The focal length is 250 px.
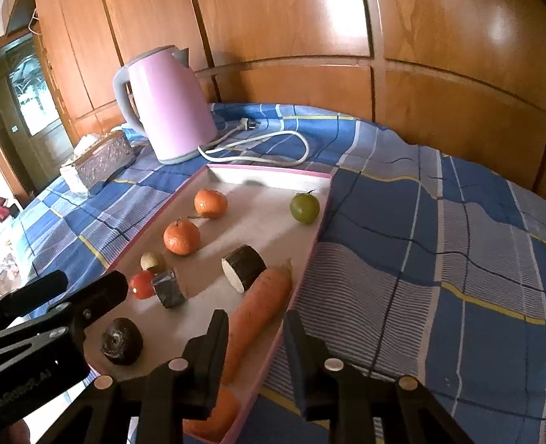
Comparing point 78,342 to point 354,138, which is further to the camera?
point 354,138

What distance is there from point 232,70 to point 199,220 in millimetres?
419

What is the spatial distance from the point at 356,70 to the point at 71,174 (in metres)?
0.649

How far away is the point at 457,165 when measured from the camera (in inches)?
13.98

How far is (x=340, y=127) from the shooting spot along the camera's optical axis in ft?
1.504

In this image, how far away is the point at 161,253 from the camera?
27.0 cm

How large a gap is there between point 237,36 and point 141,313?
56.7 cm

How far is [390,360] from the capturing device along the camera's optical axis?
0.148m

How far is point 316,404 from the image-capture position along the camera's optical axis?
2.38 inches

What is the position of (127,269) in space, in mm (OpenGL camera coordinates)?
(-161, -50, -241)

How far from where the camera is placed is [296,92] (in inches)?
19.29

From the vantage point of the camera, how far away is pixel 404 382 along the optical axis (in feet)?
0.204

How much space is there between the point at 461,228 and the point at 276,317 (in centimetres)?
24.9

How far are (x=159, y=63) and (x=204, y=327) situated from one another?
44.6 cm

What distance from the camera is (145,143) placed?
2.118 ft

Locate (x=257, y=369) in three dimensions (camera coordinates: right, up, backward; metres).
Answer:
(-0.010, -0.106, -0.161)

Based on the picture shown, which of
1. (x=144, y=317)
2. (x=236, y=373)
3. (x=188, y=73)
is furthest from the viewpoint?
(x=188, y=73)

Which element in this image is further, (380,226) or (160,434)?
(380,226)

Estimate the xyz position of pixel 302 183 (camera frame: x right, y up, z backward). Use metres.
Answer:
(0.039, 0.050, -0.325)

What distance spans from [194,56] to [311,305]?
641 mm

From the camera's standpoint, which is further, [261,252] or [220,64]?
[220,64]

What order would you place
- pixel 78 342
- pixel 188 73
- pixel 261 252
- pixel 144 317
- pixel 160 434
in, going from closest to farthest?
1. pixel 160 434
2. pixel 78 342
3. pixel 144 317
4. pixel 261 252
5. pixel 188 73

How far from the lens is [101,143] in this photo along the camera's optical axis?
18.79 inches
